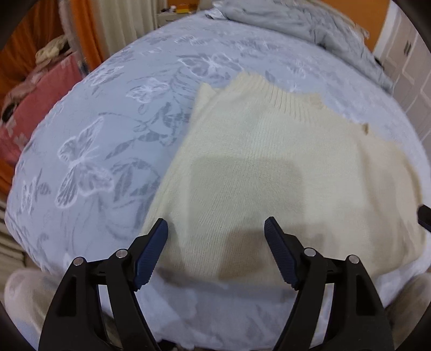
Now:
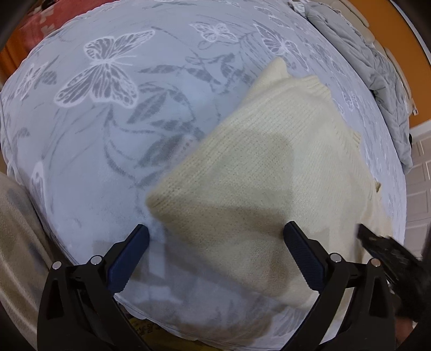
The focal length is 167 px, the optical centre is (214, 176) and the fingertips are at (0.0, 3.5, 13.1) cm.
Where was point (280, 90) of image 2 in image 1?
[205, 115]
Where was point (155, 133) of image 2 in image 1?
[135, 201]
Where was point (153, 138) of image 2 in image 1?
[136, 205]
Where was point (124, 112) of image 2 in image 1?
[108, 195]
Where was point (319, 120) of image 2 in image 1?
[256, 113]
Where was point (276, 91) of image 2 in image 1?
[202, 118]
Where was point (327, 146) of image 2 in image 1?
[277, 130]
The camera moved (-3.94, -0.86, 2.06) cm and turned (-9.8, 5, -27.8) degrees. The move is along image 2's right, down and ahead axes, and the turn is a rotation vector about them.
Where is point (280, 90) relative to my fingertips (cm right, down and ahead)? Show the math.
In image 1: (205, 115)
Lens distortion: too large to triangulate
Depth by eye ≈ 11.8 cm
Right of the camera ≈ 5.5 cm
Down from the camera ≈ -7.1 cm
Offset = (right, down, depth) - fingertips = (5.5, -7.1, 11.8) - (0.0, 3.5, 13.1) = (5.5, -10.6, -1.3) cm
Is that point where the fingertips would close? no
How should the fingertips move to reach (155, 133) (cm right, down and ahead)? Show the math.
In image 1: (135, 201)
Lens distortion: too large to triangulate
Depth by eye ≈ 11.6 cm
Right of the camera ≈ -4.5 cm
Down from the camera ≈ -3.2 cm
Offset = (right, down, depth) - fingertips = (-4.5, -3.2, 11.6) - (0.0, 3.5, 13.1) = (-4.5, -6.7, -1.5) cm
Is that point where the fingertips would close? no
